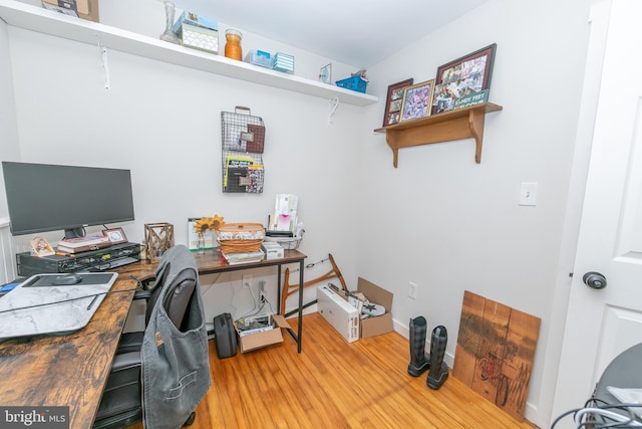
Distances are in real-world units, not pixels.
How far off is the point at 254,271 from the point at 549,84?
2333 mm

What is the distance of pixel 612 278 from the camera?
1.15 m

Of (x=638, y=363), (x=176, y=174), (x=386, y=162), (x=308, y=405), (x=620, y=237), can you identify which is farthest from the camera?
(x=386, y=162)

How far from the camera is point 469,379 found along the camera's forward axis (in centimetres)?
172

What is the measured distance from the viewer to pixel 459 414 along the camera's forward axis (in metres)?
1.52

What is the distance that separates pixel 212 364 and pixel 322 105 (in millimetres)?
2289

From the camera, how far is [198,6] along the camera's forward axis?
1784mm

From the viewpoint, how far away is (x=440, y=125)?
191cm

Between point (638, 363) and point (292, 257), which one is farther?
point (292, 257)

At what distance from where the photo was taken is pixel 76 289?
1.09 meters

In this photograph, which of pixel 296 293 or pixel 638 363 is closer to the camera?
pixel 638 363

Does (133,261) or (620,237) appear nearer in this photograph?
(620,237)

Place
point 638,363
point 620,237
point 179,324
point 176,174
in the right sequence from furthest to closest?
point 176,174, point 620,237, point 179,324, point 638,363

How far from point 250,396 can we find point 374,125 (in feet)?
7.78

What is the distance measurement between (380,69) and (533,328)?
229cm

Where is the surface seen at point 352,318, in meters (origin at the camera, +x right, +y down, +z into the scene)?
(0.26, 0.87, 2.20)

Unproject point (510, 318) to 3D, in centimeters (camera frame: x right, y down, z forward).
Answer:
(112, 62, 156)

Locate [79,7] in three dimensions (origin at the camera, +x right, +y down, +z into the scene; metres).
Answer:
(-1.26, -1.08, 1.37)

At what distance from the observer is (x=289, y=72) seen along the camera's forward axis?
198cm

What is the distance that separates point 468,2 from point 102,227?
2.78 m

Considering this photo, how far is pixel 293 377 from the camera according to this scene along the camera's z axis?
178 centimetres

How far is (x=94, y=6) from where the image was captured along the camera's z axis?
1451 millimetres

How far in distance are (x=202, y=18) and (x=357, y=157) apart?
5.47 ft
